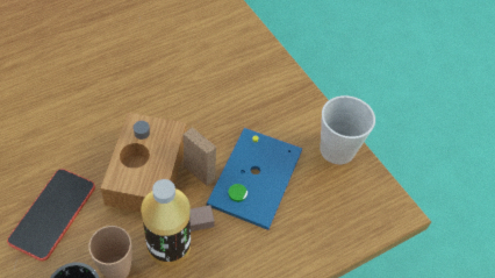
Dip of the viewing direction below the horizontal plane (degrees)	55
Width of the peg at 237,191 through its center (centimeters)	3.1
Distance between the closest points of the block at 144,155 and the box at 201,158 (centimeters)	0.7
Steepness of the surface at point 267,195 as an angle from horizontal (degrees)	0
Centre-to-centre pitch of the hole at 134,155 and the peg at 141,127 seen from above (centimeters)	4.6
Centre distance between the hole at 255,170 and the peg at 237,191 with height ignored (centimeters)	5.5
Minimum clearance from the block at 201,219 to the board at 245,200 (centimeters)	0.7
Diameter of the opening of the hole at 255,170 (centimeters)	1.7
